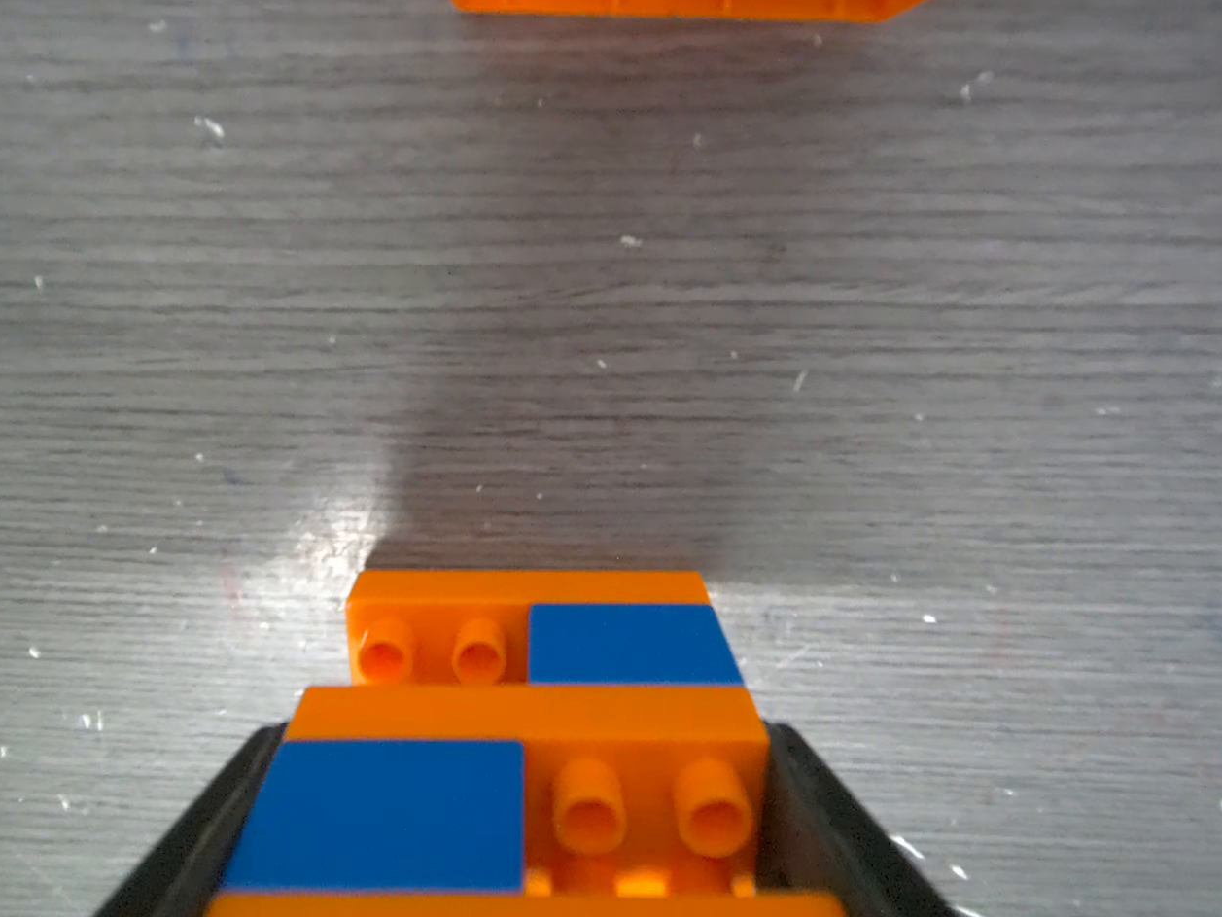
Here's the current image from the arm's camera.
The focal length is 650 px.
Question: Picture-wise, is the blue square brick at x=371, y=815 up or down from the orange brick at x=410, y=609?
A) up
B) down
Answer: B)

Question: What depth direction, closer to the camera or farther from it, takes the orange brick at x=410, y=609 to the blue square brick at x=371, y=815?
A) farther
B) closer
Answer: B)

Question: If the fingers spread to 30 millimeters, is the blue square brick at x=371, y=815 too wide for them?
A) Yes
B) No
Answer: B)

